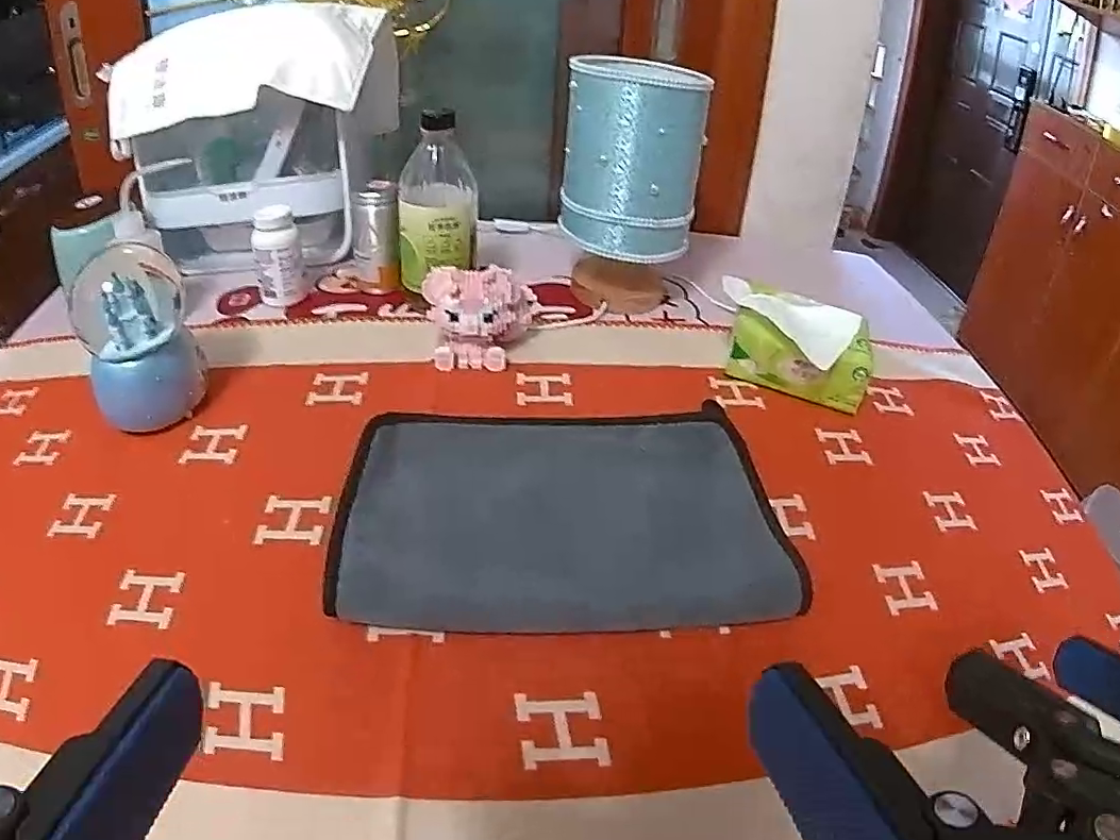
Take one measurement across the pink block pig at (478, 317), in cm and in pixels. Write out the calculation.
True size ≈ 8.5 cm
Endpoints: (478, 270), (478, 368)
Apparent size = 368 - 270 = 98 px
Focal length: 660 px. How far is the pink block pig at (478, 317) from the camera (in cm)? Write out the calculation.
Depth = focal length · true size / apparent size = 660 · 8.5 / 98 = 57.2 cm
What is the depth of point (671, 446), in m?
0.47
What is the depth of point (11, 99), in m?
1.46
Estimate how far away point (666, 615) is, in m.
0.37
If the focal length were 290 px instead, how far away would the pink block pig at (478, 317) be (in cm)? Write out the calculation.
Depth = focal length · true size / apparent size = 290 · 8.5 / 98 = 25.2 cm
